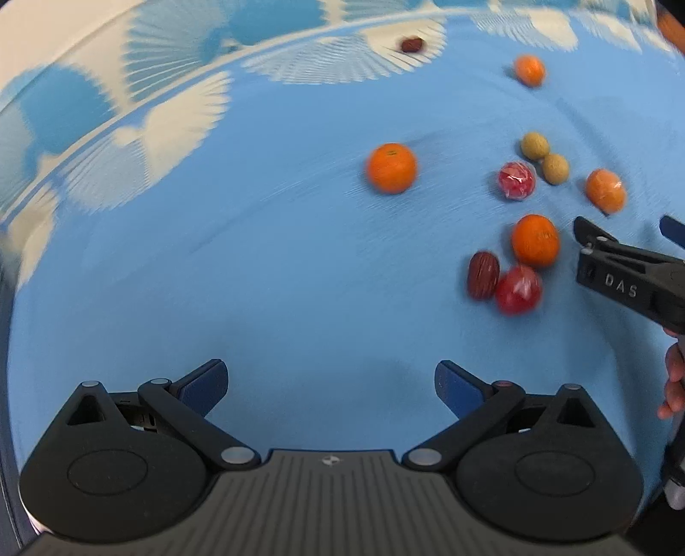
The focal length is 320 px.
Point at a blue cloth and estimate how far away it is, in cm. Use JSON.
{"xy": [266, 265], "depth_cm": 23.7}
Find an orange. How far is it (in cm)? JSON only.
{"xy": [391, 168], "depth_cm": 21.9}
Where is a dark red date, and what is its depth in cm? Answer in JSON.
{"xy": [483, 275], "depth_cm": 19.0}
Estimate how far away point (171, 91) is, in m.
0.318
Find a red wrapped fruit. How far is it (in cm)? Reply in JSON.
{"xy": [518, 289], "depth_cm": 17.5}
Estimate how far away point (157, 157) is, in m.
0.319
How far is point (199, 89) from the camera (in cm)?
33.1
